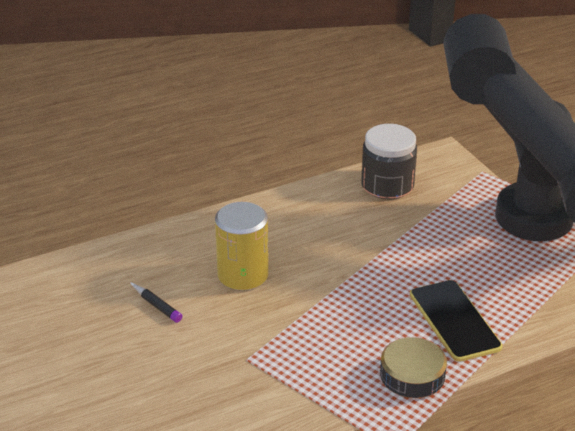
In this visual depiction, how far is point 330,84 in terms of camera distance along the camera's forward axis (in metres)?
3.890

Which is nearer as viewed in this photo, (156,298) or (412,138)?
(156,298)

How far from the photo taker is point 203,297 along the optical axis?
1603mm

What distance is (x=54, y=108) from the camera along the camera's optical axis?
12.333ft

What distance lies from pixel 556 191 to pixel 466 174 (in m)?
0.204

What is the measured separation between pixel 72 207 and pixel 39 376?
6.157 feet

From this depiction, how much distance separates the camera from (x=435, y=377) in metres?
1.426

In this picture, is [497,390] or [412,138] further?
[497,390]

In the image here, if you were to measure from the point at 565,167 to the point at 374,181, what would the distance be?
13.81 inches

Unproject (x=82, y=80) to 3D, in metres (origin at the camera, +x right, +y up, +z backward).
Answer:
(-0.712, 0.468, -3.909)

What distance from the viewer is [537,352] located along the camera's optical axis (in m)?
1.512

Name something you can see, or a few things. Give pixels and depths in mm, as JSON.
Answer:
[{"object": "marker", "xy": [159, 303], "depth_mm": 1571}]

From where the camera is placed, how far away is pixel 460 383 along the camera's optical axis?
1462mm

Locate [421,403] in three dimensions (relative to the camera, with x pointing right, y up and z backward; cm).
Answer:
(17.1, -23.9, -143.4)

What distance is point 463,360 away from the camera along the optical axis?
149.3 centimetres

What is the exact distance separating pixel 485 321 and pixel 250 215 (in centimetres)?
35.6

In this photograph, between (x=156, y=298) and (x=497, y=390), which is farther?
(x=497, y=390)

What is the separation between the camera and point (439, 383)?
1438mm
